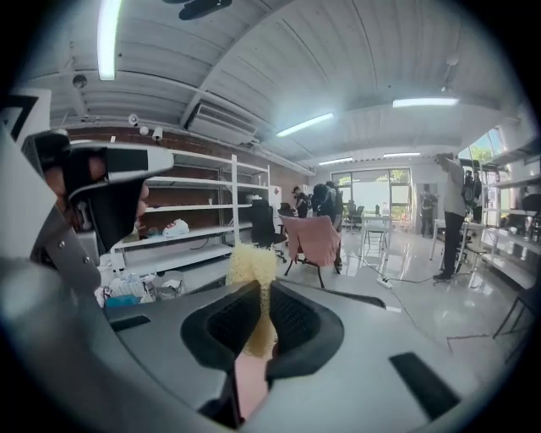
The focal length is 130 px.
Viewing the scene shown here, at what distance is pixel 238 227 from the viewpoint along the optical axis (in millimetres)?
2428

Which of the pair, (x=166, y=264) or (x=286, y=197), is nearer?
(x=166, y=264)

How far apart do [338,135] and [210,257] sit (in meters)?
4.17

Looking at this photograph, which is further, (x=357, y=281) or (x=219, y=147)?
(x=219, y=147)

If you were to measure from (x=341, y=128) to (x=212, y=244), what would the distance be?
13.258 ft

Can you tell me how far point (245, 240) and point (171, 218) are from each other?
1809 mm

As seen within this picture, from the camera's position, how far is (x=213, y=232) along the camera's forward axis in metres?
2.06

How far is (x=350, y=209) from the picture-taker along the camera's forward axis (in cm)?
476.4

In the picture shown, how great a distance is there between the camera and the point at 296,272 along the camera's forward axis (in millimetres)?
1887

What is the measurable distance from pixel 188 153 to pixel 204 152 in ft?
2.84

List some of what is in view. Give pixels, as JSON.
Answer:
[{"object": "sponge", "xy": [251, 266]}]

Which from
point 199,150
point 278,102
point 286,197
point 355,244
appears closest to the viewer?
point 278,102

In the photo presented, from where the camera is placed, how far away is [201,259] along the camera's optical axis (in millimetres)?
1963

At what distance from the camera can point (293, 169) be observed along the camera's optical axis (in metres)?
4.86

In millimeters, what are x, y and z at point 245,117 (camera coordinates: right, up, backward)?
(-461, 2091, -2209)

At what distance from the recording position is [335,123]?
2311 millimetres

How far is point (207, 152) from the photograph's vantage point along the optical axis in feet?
7.97

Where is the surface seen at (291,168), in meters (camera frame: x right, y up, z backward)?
(0.939, 2.038, -4.903)
